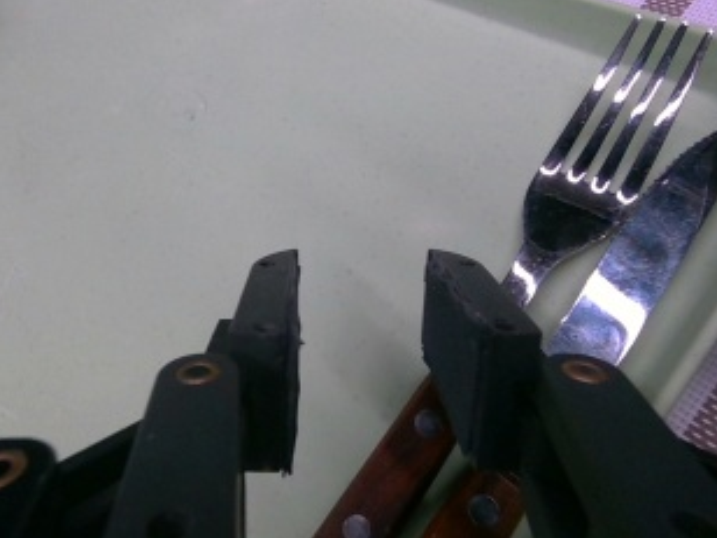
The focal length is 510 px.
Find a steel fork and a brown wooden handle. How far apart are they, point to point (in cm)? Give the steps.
Steel fork: at (576, 208), depth: about 12.9 cm
Brown wooden handle: at (406, 462), depth: about 10.4 cm
Gap in the image plane: about 7.3 cm
Depth gap = 12.9 - 10.4 = 2.5 cm
Total distance = sqrt(gap in the image plane^2 + depth gap^2) = sqrt(7.3^2 + 2.5^2) = 7.7 cm
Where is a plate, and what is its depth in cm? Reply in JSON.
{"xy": [96, 140], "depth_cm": 19.5}
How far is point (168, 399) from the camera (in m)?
0.064
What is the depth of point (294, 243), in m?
0.152
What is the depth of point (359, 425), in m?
0.125
